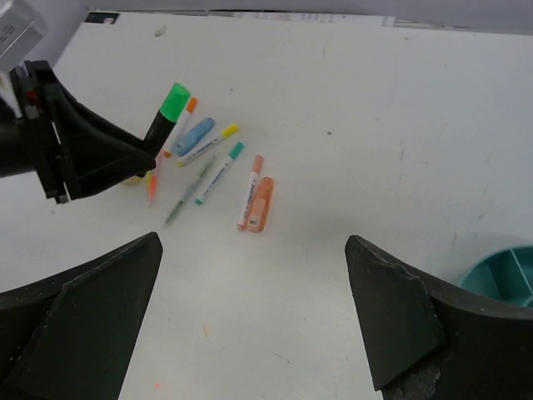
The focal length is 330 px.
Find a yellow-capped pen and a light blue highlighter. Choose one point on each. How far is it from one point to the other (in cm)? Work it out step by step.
Yellow-capped pen: at (204, 146), depth ≈ 55.5 cm
Light blue highlighter: at (201, 129), depth ≈ 56.7 cm
Difference in the image plane ≈ 3.2 cm
Depth difference = 56.7 - 55.5 = 1.2 cm
Straight-line distance = sqrt(difference in the image plane^2 + depth difference^2) = sqrt(3.2^2 + 1.2^2) = 3.4 cm
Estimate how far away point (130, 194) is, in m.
0.576
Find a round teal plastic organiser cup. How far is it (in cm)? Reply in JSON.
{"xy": [502, 278], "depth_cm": 33.3}
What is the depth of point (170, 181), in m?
0.561
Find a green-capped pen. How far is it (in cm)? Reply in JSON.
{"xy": [191, 187], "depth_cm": 53.6}
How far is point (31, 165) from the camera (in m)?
0.263
